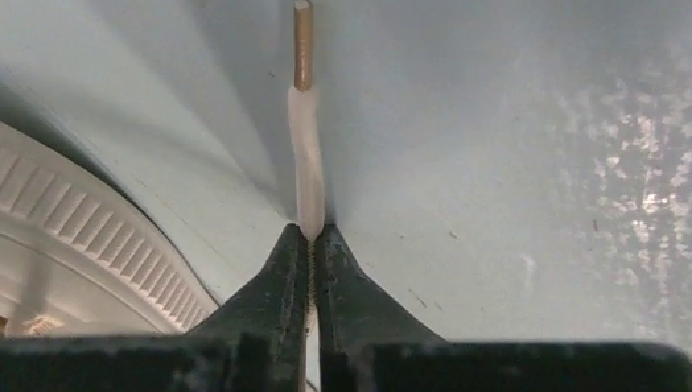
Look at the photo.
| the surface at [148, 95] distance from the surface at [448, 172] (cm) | 6.9 |
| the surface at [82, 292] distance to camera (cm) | 16.4 |
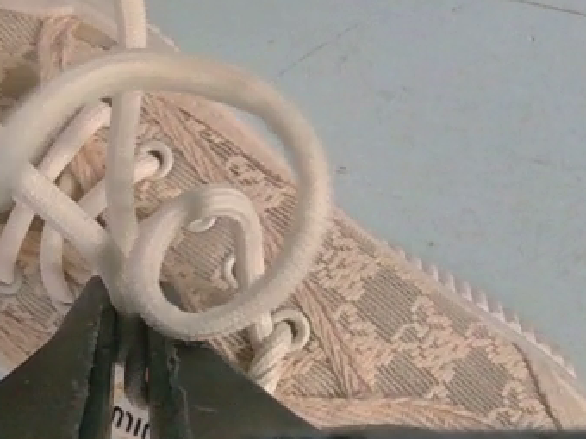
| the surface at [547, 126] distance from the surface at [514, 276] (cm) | 4.3 |
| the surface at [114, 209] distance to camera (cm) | 14.7 |
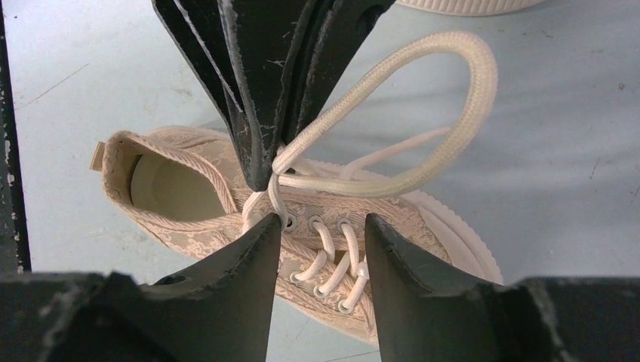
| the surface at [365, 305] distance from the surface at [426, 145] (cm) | 11.7 |
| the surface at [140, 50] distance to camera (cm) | 26.0 |
